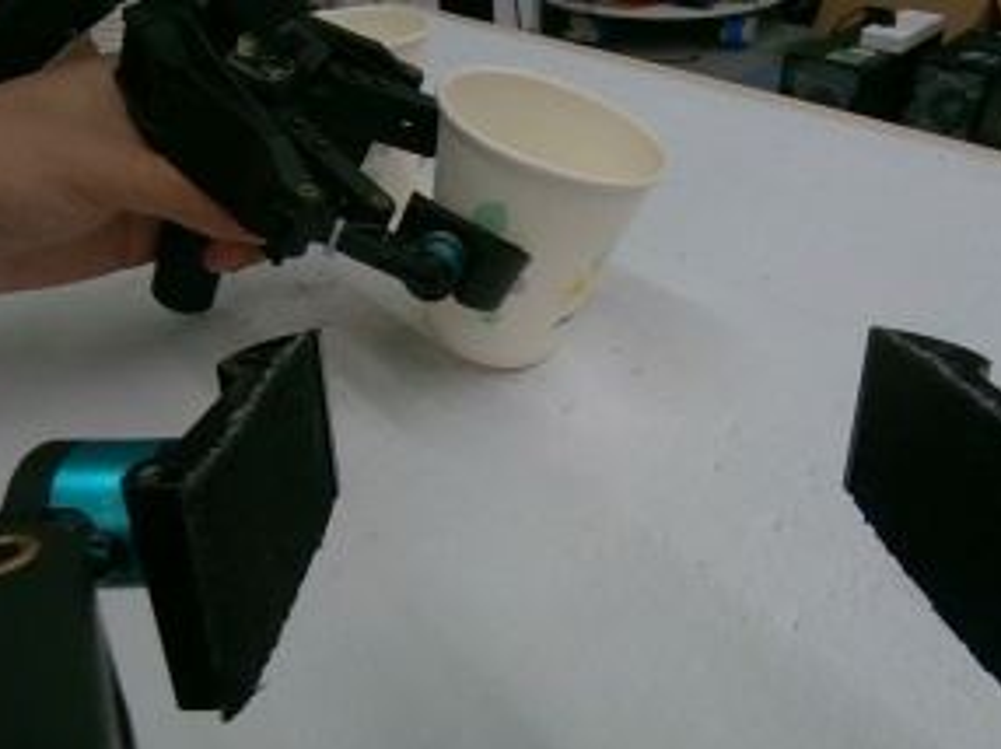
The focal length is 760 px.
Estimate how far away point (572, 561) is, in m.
0.212
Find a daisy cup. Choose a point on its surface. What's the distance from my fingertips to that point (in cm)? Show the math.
Where the fingertips would meet: pixel (591, 463), depth ~ 11.2 cm
Daisy cup: pixel (544, 211), depth ~ 22.7 cm
Forward = object depth - fingertip depth = 22.7 - 11.2 = 11.5 cm
Right of the fingertips ~ -0.5 cm
Down from the fingertips ~ -6.8 cm
Total distance = sqrt(forward**2 + right**2 + down**2) = sqrt(11.5**2 + (-0.5)**2 + (-6.8)**2) = 13.4 cm
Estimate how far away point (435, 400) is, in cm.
26.5
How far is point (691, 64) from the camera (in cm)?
261.4
